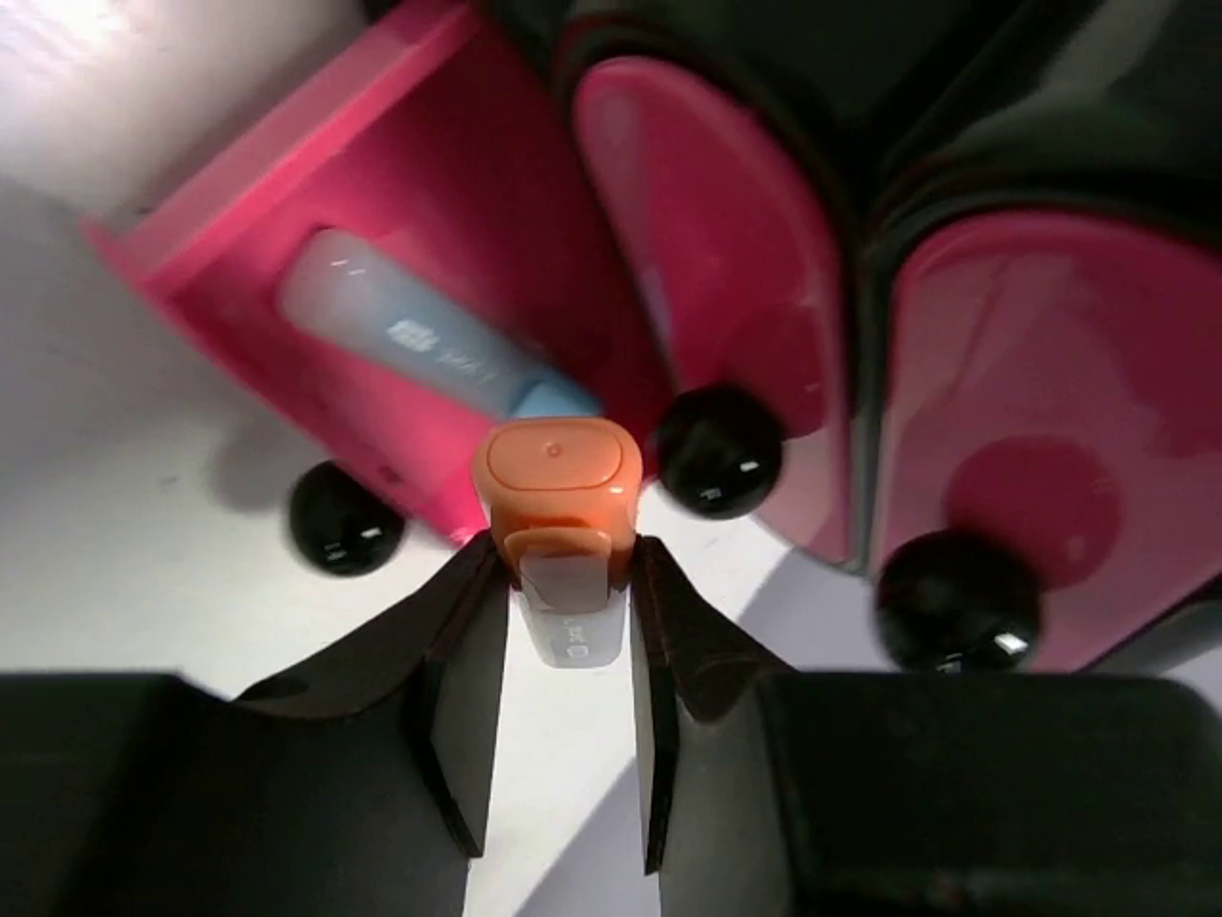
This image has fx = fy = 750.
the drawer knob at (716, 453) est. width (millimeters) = 28
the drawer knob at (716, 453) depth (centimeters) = 16
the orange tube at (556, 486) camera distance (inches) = 4
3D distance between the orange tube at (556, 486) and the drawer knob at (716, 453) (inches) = 2
